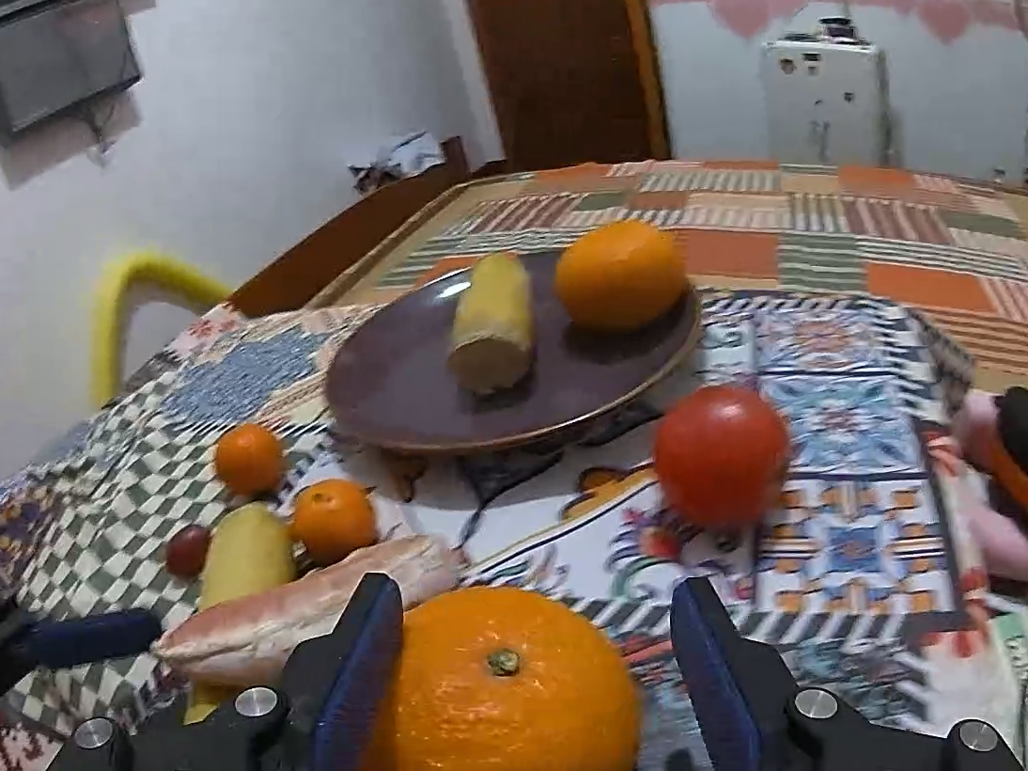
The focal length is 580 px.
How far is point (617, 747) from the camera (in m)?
0.107
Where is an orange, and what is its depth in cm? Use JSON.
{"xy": [507, 723], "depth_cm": 10.0}
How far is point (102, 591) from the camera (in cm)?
23.0
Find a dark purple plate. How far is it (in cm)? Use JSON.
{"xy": [393, 392], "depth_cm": 28.8}
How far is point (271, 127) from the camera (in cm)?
148.7
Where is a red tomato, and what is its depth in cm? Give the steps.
Location: (722, 448)
Edges: (722, 385), (722, 528)
Span in pixels = 528 - 385 = 143 px
Real span: about 4.6 cm
Depth = focal length * real span / span in pixels = 580 * 4.6 / 143 = 18.7 cm
